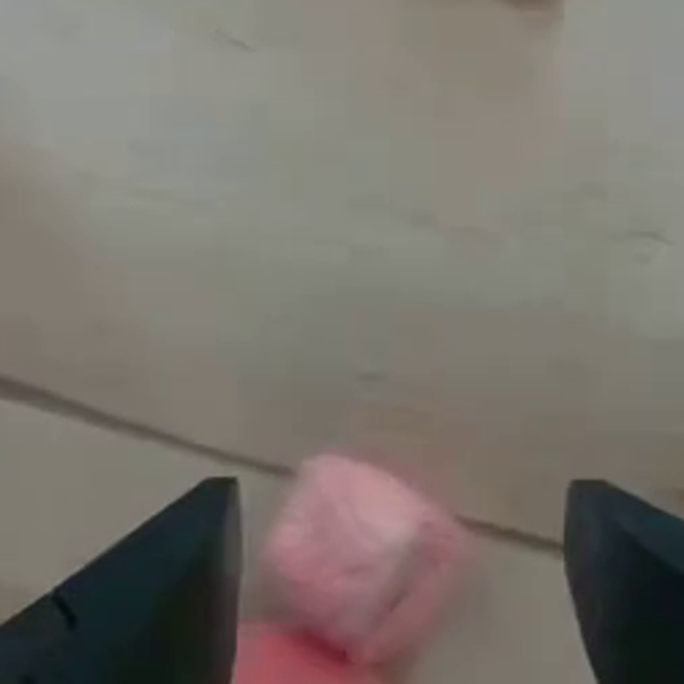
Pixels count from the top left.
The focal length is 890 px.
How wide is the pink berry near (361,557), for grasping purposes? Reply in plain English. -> The pink berry near (361,557): about 1.2 inches.
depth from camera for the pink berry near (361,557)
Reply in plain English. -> The camera is 5.1 inches from the pink berry near (361,557).
